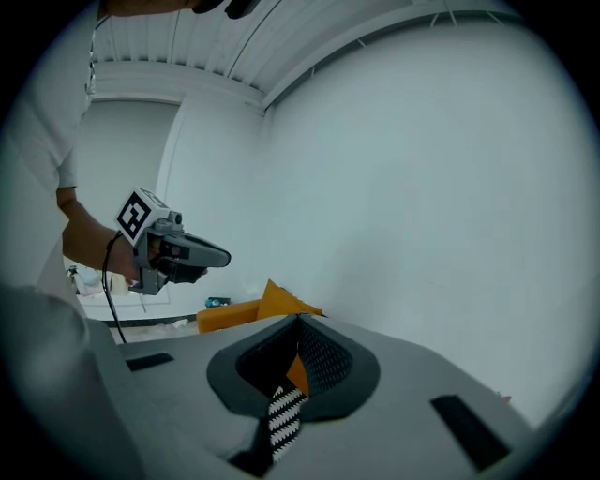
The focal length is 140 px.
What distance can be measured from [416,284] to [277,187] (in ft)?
4.353

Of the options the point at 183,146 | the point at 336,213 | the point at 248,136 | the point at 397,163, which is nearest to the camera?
the point at 397,163

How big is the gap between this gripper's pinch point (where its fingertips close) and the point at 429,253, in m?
0.661

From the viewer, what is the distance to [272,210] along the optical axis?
138.9 cm

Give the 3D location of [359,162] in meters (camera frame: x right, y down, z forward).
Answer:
(0.346, -0.453, 0.719)

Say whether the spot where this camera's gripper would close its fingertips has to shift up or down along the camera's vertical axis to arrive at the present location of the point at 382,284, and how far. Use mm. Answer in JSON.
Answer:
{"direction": "down", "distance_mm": 159}

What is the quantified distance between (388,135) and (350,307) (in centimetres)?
97.5

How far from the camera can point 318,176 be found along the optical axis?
0.954 meters

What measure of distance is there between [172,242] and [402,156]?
0.888m

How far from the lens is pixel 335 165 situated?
2.784 ft

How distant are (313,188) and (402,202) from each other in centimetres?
60.3

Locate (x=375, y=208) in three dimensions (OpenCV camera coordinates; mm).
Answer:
(388, -166, 662)

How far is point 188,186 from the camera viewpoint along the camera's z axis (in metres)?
1.210

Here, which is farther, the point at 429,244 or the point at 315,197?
the point at 315,197

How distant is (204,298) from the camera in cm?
139.4

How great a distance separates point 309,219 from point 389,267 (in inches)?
23.87

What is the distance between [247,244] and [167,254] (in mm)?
1599

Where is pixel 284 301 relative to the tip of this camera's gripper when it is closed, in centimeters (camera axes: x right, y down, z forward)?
(-9.3, 35.3, 80.2)

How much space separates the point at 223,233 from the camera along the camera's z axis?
4.960ft

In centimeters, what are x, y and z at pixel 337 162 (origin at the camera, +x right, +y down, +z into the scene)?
(24.5, -51.2, 83.7)

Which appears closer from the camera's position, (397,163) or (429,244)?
(429,244)

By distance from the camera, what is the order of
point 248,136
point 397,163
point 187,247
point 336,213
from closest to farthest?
point 187,247 < point 397,163 < point 336,213 < point 248,136

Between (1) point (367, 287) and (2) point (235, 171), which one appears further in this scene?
(2) point (235, 171)

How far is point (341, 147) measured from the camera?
2.643 ft

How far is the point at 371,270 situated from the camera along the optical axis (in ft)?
2.187

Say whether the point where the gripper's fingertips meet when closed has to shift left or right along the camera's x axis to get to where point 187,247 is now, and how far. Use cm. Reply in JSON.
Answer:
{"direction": "left", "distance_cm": 15.2}

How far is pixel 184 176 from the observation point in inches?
45.73
